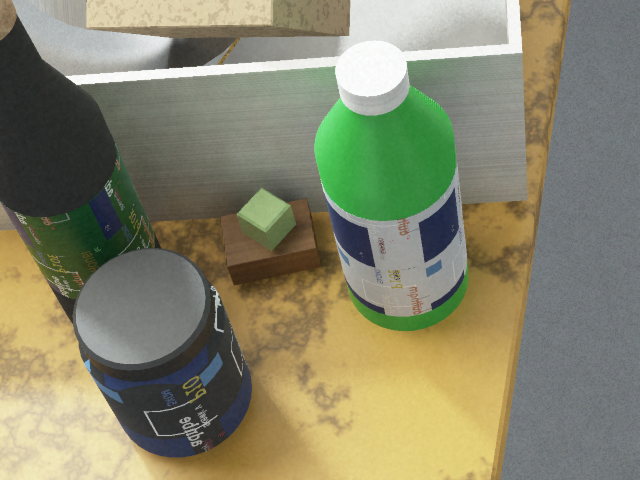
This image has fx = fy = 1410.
So which is further, the block at <266, 219> or the jar? -> block
how far away is the bottle at <392, 192> from the camera in this shot
(Unit: cm) -> 61.3
Width of the jar please. (Unit: cm) -> 6.6
